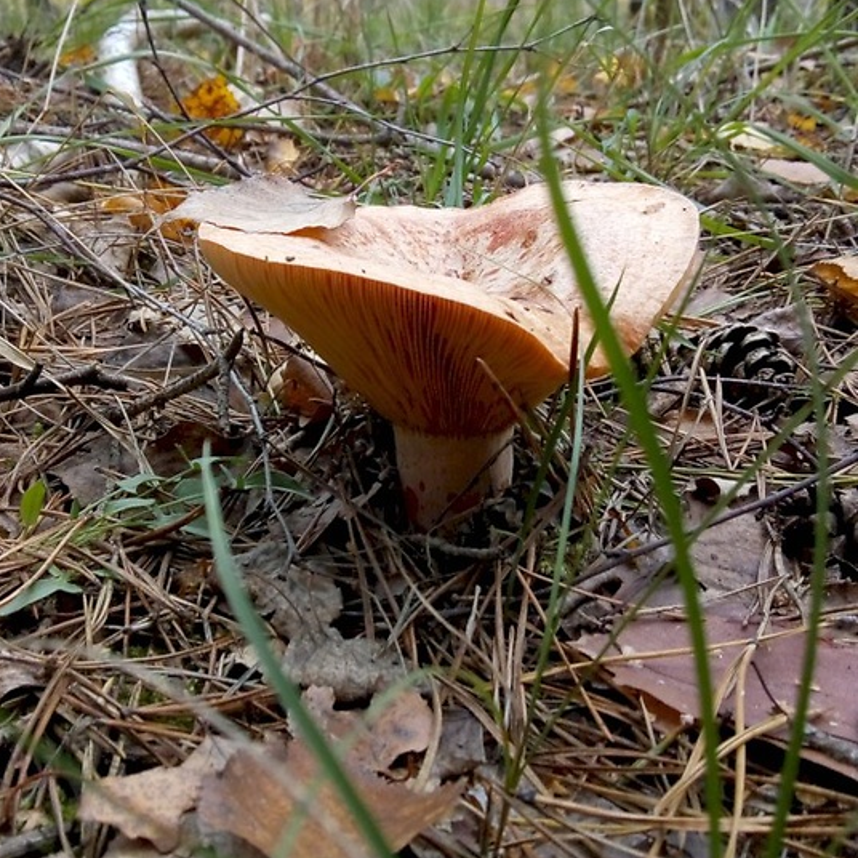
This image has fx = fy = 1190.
The depth of the brown leaf near x=314, y=810 is 17.8 centimetres.
The depth of the mushroom stem near x=450, y=471 minus the depth of pixel x=88, y=845 comes out to 7.1 centimetres.
From where the picture was taken, pixel x=842, y=575 is about 24.2 centimetres away.
The distance from the camera to pixel x=87, y=522 is 25.4 centimetres.
The camera's distance to pixel x=695, y=441 comes out to 28.5 centimetres.
